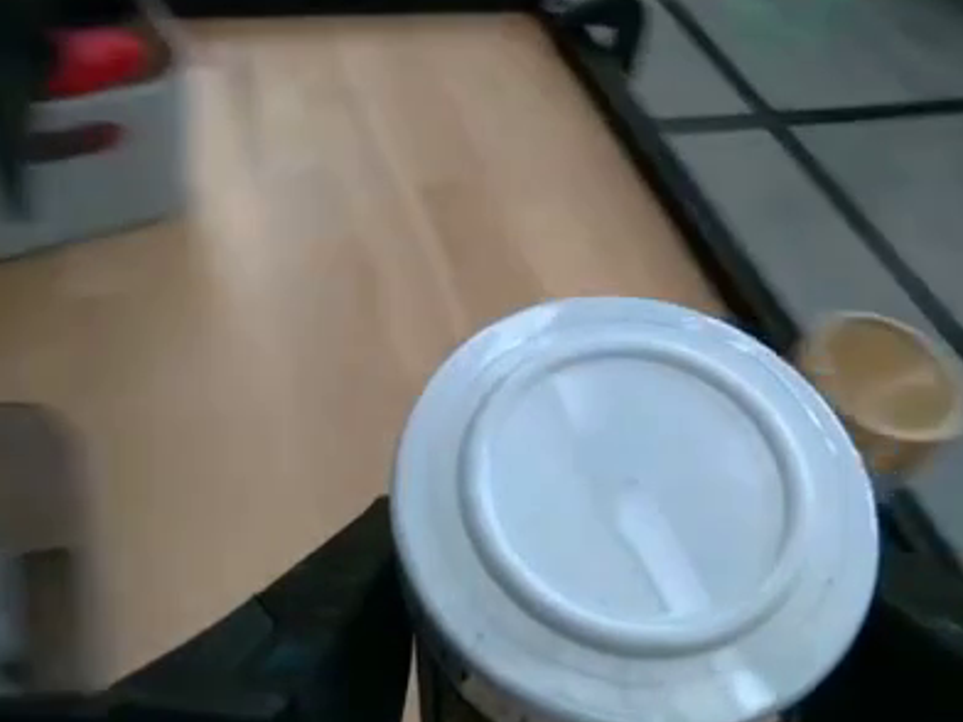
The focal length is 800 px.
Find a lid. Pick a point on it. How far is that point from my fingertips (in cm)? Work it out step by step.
Where the fingertips would meet: pixel (573, 539), depth ≈ 10.9 cm
Lid: pixel (635, 519), depth ≈ 6.9 cm
Forward = object depth − fingertip depth = 6.9 − 10.9 = -4.0 cm
Right of the fingertips ≈ 0.1 cm
Down from the fingertips ≈ -0.8 cm
Straight-line distance = √(forward² + right² + down²) = √((-4.0)² + 0.1² + (-0.8)²) = 4.1 cm
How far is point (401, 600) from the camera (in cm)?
8.8
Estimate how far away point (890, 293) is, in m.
1.848
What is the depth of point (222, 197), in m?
0.438
